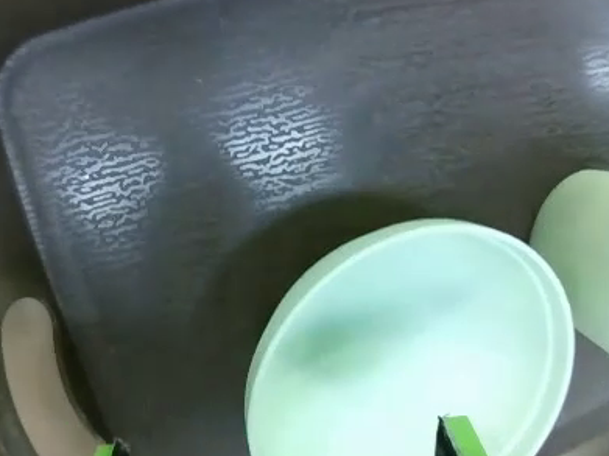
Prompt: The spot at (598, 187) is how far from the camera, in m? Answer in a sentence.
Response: The range from the camera to the spot at (598, 187) is 0.21 m.

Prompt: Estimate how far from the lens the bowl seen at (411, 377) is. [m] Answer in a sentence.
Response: Relative to the camera, the bowl seen at (411, 377) sits at a depth of 0.19 m.

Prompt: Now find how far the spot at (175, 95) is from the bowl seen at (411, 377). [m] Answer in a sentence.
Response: The Euclidean distance from the bowl seen at (411, 377) to the spot at (175, 95) measures 0.13 m.

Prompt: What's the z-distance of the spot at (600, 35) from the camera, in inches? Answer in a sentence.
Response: The distance from the camera to the spot at (600, 35) is 9 in.

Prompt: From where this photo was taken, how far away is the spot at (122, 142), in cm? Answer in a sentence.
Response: The estimated depth of the spot at (122, 142) from the camera is 17 cm.

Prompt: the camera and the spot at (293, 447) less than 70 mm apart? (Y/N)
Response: N

